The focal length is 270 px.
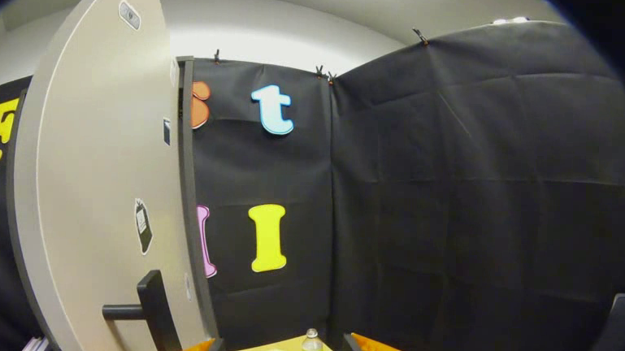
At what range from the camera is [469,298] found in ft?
2.056

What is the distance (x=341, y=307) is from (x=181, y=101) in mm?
1076

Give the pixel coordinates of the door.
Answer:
(95,193)

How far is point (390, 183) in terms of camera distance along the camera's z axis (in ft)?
3.069

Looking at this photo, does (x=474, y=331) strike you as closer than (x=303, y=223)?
Yes

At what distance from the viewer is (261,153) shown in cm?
101.8

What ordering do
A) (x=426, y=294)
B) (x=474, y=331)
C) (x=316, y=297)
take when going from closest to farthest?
(x=474, y=331), (x=426, y=294), (x=316, y=297)

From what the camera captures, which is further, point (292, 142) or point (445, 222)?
point (292, 142)

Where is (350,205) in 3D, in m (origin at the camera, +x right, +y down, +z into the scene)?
(0.159, 0.140, 1.090)

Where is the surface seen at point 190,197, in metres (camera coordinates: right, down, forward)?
(-0.186, 0.034, 0.378)

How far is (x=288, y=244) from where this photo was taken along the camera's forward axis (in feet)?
3.316

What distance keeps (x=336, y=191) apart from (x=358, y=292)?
0.510 metres

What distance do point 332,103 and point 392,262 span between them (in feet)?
2.718

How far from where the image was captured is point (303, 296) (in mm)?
1004

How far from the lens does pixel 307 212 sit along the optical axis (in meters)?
1.067

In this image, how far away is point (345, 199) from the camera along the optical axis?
3.666 feet

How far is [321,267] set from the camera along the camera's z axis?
3.474 feet

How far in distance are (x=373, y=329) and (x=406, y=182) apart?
69.3cm
